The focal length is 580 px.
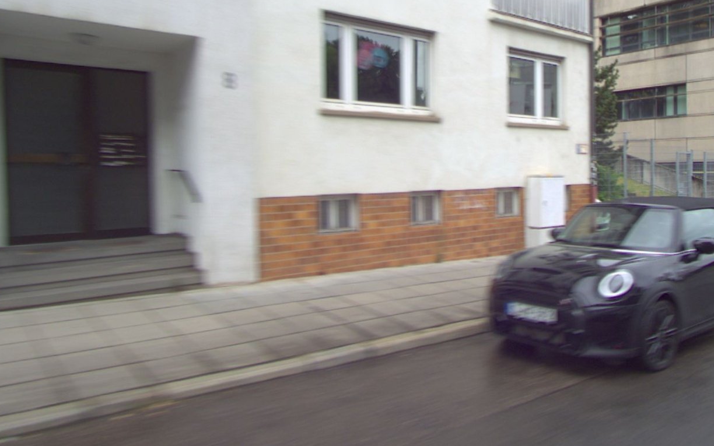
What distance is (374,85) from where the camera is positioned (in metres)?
12.5

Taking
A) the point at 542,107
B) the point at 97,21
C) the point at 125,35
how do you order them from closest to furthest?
the point at 97,21 → the point at 125,35 → the point at 542,107

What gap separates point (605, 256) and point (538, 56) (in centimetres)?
701

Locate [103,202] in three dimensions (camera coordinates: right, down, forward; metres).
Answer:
(-3.30, -0.28, 8.01)

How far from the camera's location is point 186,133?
25.6ft

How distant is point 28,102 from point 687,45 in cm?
3181

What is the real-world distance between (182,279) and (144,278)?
0.42 metres

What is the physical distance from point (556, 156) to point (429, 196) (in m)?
2.98

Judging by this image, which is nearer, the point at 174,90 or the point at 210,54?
the point at 210,54

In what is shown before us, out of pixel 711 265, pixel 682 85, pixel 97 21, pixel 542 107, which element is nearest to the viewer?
pixel 711 265

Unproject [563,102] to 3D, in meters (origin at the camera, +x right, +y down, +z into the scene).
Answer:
(4.30, -2.39, 11.54)

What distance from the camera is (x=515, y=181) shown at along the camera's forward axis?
10637mm

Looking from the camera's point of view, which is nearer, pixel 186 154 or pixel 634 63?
pixel 186 154

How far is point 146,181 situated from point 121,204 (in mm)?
431

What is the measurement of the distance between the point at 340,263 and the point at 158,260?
8.09 ft

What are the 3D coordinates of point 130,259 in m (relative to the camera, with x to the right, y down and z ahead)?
(-2.73, 0.41, 7.44)

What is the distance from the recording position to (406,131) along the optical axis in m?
9.14

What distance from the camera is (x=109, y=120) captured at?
7958 mm

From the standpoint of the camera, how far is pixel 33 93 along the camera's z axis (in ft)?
24.5

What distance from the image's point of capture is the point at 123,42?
24.5 feet

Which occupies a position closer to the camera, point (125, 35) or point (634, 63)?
point (125, 35)

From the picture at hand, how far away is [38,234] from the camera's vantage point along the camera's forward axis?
7.61 metres

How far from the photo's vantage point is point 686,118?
29557mm
